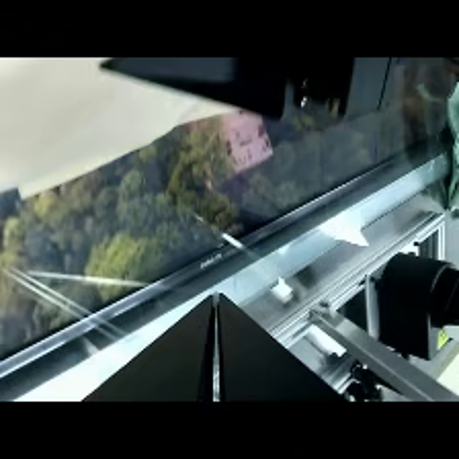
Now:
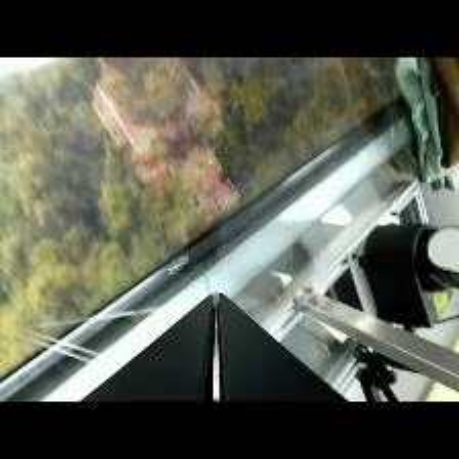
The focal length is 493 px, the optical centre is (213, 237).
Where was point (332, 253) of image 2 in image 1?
[351, 272]
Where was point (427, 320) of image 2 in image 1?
[427, 353]
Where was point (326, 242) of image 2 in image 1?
[348, 260]
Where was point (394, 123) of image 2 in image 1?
[434, 157]
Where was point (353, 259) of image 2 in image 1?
[370, 281]
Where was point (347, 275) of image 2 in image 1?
[359, 296]
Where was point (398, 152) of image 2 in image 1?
[433, 183]
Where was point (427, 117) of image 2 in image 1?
out of view
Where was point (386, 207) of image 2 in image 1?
[409, 236]
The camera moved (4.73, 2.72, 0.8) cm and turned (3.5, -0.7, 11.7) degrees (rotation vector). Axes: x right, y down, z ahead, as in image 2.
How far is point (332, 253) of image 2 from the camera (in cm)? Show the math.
Same point in image 1: (351, 272)
Lens distortion: small
Without the rotation = (351, 272) rotated by (-3.5, 0.7, -11.7) degrees = (365, 273)
Disparity in x = 365 - 332 = 33 px
Pixels from centre = 365 - 213 = 152 px
Depth = (focal length * move right - pixels from centre * move ahead) / disparity = (493 * 4.73 - 152 * 0.8) / 33 = (2331.89 - 121.6) / 33 = 2210.29 / 33 = 67.0 cm
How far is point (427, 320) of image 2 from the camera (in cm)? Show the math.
Same point in image 1: (427, 353)
Lens distortion: small
Without the rotation = (427, 353) rotated by (-3.5, 0.7, -11.7) degrees = (460, 338)
Disparity in x = 460 - 427 = 33 px
Pixels from centre = 460 - 213 = 247 px
Depth = (focal length * move right - pixels from centre * move ahead) / disparity = (493 * 4.73 - 247 * 0.8) / 33 = (2331.89 - 197.6) / 33 = 2134.29 / 33 = 64.7 cm
